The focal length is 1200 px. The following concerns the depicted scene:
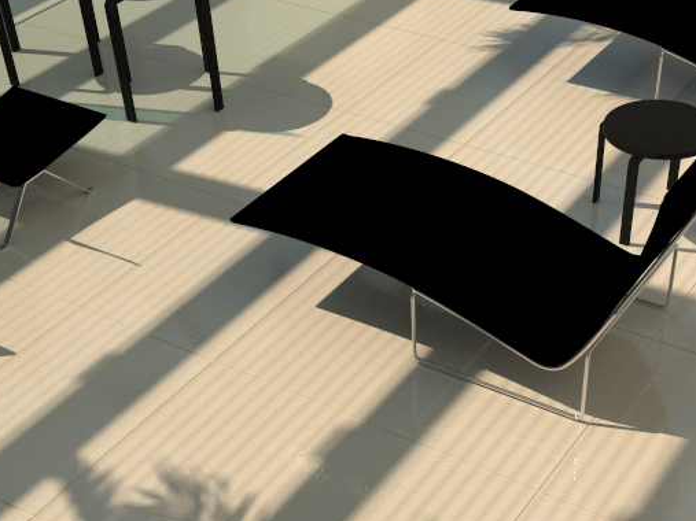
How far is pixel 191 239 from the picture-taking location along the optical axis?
629 cm

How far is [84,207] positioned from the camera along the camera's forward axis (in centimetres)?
660

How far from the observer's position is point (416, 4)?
8.60 metres

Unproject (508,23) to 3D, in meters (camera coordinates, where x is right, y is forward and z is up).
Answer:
(1.07, 8.27, 1.55)

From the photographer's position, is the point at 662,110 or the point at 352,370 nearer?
the point at 352,370

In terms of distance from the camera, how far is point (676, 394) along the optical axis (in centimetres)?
507

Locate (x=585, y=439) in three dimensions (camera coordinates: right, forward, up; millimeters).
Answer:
(981, 4864, -735)

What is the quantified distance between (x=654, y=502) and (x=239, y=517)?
162 cm

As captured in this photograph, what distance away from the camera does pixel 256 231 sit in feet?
20.7

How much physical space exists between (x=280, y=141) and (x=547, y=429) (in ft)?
9.30

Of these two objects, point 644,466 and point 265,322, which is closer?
point 644,466

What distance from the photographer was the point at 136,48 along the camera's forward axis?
8229 millimetres

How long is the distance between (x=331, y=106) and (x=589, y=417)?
3.11 m

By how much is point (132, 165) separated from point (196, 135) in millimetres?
462

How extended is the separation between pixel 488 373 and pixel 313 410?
2.60 feet

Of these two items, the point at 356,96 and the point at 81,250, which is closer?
the point at 81,250

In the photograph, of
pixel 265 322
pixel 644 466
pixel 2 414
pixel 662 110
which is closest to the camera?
pixel 644 466

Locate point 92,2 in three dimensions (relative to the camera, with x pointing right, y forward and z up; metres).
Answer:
(-1.79, 8.91, 1.78)

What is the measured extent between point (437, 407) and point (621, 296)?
1.00 m

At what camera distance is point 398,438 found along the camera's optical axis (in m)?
4.94

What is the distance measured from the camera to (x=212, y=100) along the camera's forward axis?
7.56 metres

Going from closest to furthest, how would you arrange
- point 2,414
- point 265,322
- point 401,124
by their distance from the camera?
point 2,414 → point 265,322 → point 401,124

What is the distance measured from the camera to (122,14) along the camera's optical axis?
870 centimetres
